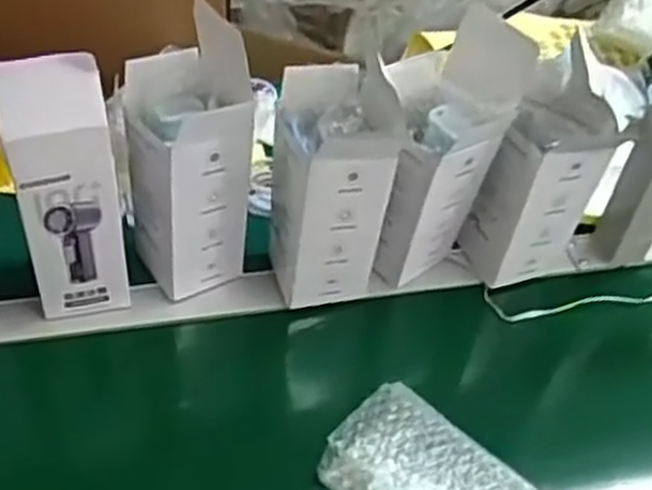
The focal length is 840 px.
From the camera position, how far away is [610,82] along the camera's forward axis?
0.90 meters

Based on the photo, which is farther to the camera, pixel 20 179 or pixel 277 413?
pixel 277 413

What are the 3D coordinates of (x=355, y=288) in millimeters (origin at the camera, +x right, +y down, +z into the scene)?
(26, 38, 732)

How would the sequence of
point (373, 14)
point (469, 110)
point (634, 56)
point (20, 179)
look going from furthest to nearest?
point (373, 14) > point (634, 56) > point (469, 110) > point (20, 179)

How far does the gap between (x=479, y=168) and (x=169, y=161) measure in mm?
251

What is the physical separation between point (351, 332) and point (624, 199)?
10.94 inches

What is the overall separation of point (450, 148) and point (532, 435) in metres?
0.50

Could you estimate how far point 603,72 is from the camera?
2.957ft

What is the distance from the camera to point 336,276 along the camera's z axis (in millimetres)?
718

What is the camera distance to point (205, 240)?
2.304 ft

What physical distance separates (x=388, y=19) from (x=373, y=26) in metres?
0.03

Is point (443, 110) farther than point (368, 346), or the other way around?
point (368, 346)

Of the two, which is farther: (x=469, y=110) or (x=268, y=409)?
(x=268, y=409)

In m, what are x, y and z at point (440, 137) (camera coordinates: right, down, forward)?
(0.091, -0.085, 0.673)

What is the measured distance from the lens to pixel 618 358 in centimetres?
103.4

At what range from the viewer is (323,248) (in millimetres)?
692

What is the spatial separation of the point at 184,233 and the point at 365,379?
0.27 m

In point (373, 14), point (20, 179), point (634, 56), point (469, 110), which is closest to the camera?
point (20, 179)

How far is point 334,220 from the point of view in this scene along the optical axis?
2.205ft

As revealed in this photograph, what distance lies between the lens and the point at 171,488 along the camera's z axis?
80.1 cm

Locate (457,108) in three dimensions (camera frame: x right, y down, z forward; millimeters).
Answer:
(104, -107, 668)

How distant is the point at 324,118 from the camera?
0.66 m

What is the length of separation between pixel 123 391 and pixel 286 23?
117.8 centimetres
